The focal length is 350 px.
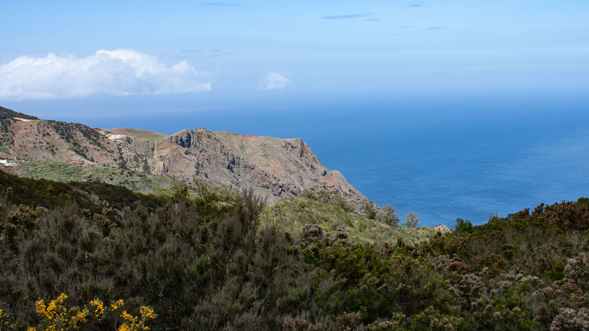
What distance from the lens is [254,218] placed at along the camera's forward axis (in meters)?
8.49

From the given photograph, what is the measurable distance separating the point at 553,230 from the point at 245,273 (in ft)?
42.6

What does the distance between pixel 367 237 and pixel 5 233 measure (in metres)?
15.5

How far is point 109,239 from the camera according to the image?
6867 millimetres

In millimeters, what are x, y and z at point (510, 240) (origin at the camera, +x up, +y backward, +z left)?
(-2846, -13328, -8153)

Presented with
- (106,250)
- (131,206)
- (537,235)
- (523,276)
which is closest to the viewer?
(106,250)

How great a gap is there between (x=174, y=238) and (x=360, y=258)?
4072 mm

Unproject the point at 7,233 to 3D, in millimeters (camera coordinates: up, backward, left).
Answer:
(-1275, -6613, 5370)

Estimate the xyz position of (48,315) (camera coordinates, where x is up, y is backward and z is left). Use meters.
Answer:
(-1.92, -4.52, 3.14)

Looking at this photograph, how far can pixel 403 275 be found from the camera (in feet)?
23.1

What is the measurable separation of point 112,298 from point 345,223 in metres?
17.0

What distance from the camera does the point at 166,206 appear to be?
10.1 metres

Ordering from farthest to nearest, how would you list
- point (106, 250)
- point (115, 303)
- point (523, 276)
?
point (523, 276)
point (106, 250)
point (115, 303)

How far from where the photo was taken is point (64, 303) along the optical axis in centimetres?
503

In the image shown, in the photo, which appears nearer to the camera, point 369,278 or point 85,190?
point 369,278

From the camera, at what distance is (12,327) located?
4.49m

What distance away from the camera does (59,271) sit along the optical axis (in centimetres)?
587

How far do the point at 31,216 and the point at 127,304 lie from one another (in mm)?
4469

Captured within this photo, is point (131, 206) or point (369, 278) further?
point (131, 206)

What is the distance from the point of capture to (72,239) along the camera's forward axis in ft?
22.7

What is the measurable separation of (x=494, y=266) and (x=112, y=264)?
32.3ft

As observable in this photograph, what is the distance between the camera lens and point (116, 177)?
1384 inches

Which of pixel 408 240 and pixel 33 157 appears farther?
pixel 33 157
